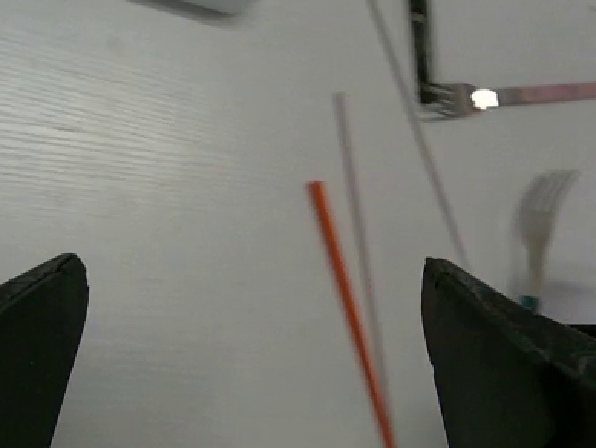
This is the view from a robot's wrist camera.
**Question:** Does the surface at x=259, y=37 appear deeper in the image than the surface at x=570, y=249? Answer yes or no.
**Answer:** No.

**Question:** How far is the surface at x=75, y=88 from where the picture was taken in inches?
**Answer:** 11.5 inches.

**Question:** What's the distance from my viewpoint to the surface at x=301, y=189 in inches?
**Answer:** 14.1 inches.

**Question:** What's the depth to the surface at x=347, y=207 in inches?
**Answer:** 14.7 inches.

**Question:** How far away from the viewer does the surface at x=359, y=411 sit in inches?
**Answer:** 14.8 inches.

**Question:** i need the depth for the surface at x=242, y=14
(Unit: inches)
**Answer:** 13.4 inches.

